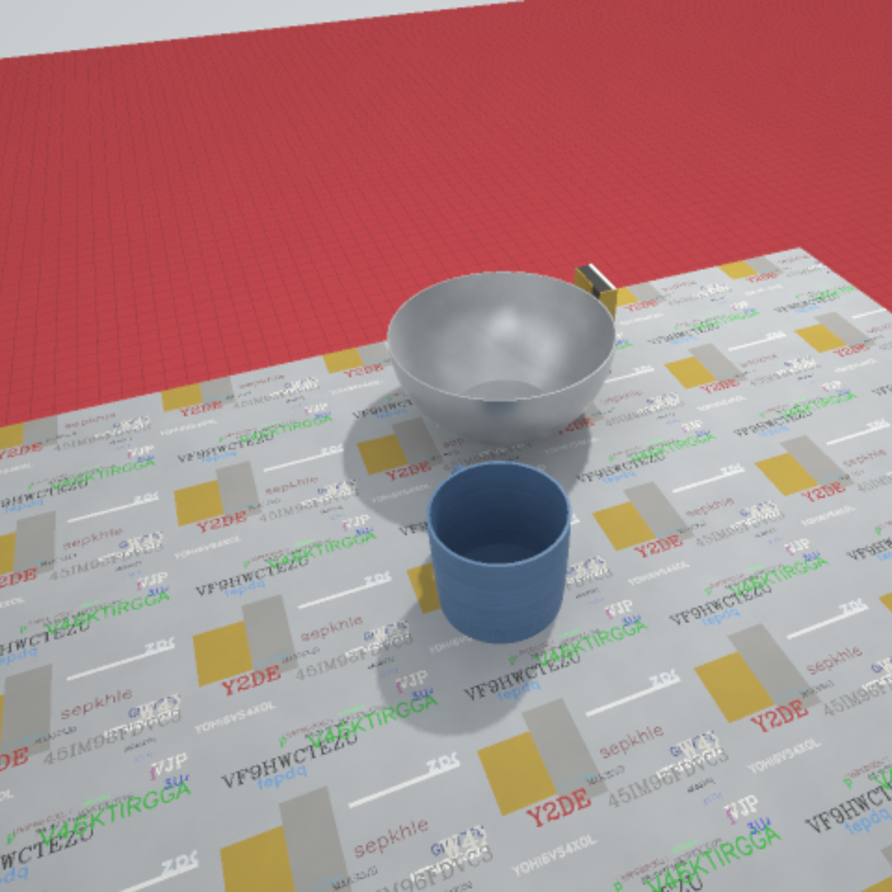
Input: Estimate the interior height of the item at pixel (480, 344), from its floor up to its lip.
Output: 4 inches.
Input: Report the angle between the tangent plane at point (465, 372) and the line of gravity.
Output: 48°.
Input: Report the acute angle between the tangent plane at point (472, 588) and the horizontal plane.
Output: 89°.
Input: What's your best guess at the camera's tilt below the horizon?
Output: 42°.
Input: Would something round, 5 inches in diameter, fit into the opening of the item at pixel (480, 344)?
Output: Yes.
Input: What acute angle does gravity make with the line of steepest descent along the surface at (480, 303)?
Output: 16°.
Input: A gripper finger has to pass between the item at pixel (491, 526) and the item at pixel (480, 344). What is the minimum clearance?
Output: 2 inches.
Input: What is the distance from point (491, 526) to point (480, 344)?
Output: 9 inches.
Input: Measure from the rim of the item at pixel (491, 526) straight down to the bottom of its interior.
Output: 3 inches.
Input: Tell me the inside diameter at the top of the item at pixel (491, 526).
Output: 4 inches.
